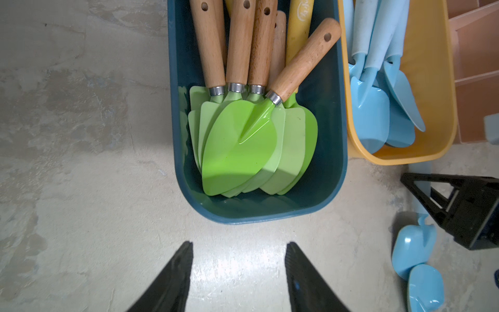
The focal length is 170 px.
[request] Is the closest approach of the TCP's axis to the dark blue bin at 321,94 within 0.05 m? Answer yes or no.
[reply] No
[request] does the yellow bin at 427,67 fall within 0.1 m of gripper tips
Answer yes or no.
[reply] No
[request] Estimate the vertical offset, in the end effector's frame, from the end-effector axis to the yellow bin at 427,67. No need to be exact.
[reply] 0.08 m up
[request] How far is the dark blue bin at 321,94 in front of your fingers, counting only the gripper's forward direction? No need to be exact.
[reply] 0.14 m
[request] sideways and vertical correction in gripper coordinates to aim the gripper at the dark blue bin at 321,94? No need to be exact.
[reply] 0.09 m to the right, then 0.05 m up
